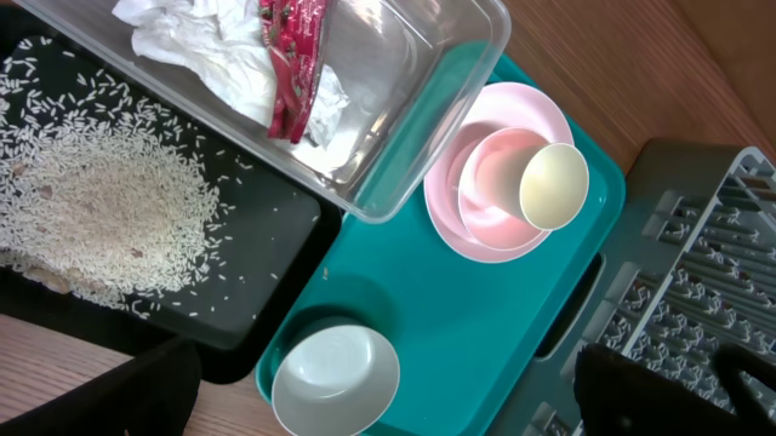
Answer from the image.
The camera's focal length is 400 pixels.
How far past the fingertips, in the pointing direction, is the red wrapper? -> Approx. 245 mm
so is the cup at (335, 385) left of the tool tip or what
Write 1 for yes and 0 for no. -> 1
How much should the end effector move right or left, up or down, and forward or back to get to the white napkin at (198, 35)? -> Left by 135 mm, up by 67 mm and forward by 234 mm
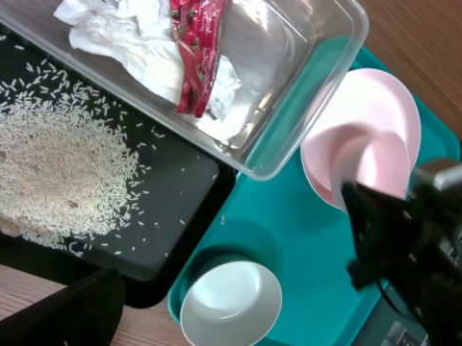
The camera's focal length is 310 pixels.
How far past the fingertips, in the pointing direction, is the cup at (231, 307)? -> Approx. 221 mm
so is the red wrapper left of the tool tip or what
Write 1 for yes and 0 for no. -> 1
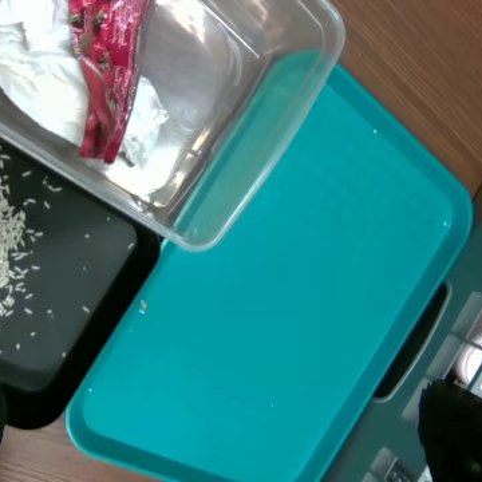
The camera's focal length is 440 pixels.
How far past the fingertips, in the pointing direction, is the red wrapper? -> Approx. 249 mm
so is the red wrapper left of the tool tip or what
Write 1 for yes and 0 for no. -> 1
